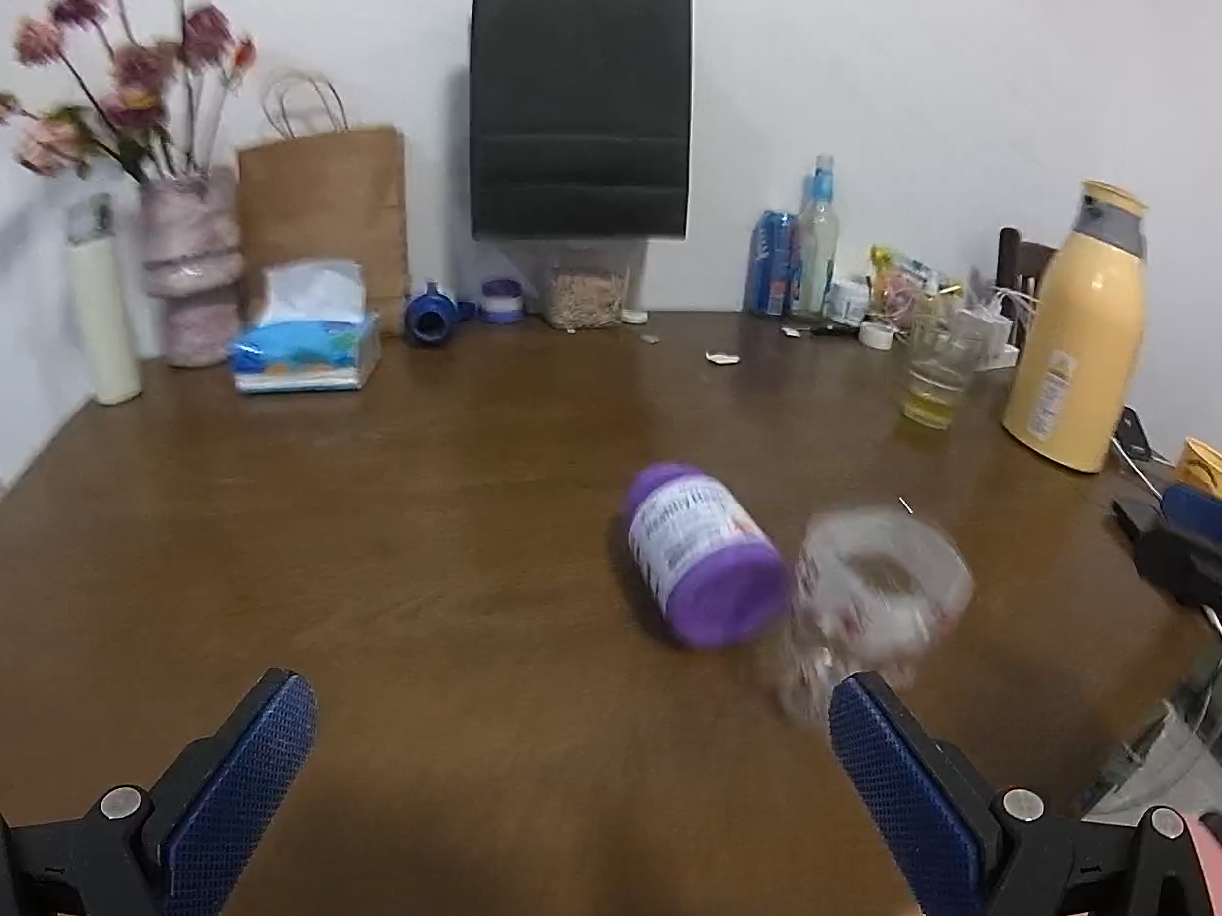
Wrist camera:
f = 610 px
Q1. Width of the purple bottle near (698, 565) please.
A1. 2.4 inches.

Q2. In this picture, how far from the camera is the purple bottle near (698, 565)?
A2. 10.5 inches.

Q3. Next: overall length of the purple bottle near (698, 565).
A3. 4.1 inches.

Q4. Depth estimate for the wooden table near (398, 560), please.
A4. 13.7 inches.

